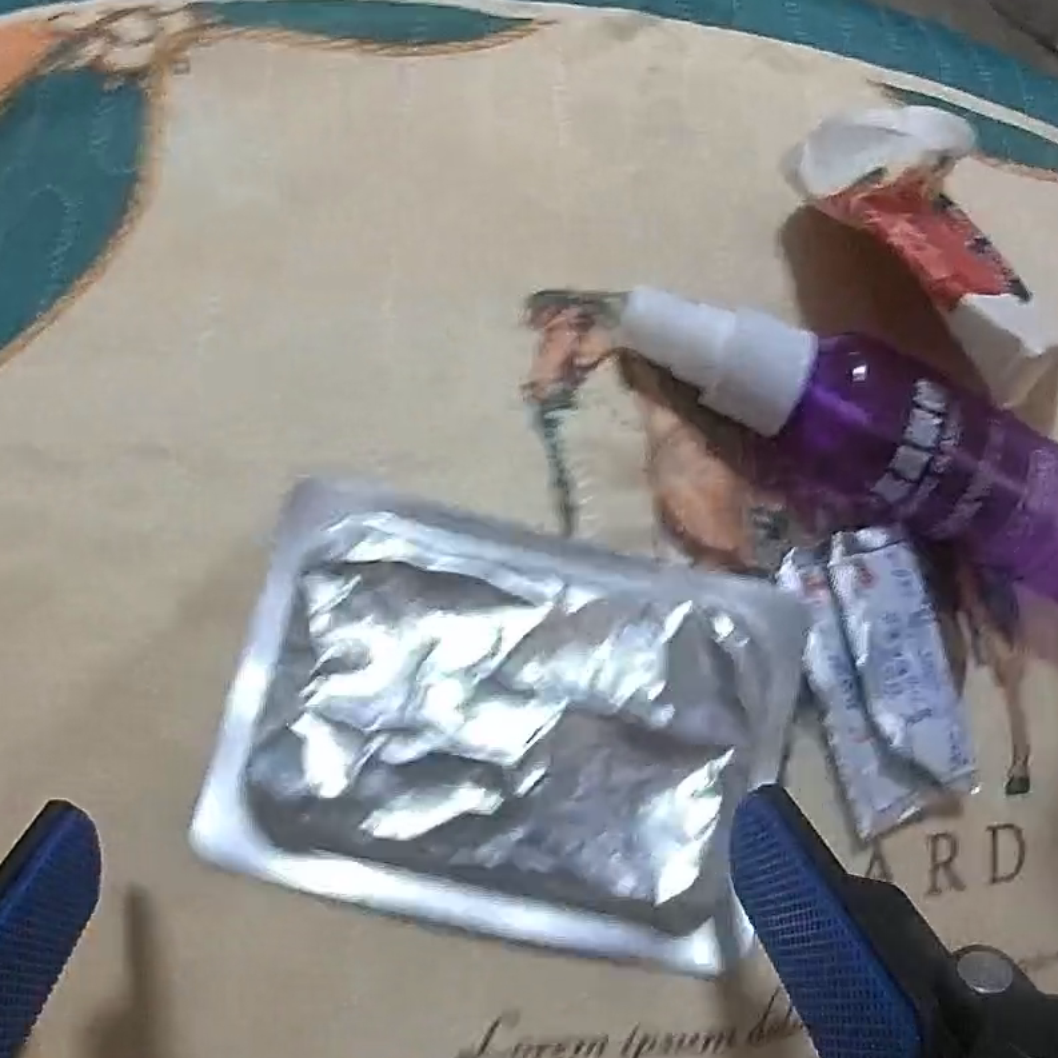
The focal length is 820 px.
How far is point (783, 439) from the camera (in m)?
0.15
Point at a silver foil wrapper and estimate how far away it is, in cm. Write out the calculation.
Position in the image: (479, 725)
Edge pixels: (460, 927), (551, 538)
Size in the image = √((551 - 460)² + (927 - 538)²) = 400 px
True size ≈ 6.8 cm
Distance from the camera = focal length × true size / size in the image = 820 × 6.8 / 400 = 13.9 cm
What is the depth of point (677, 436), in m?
0.16
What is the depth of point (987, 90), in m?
0.19
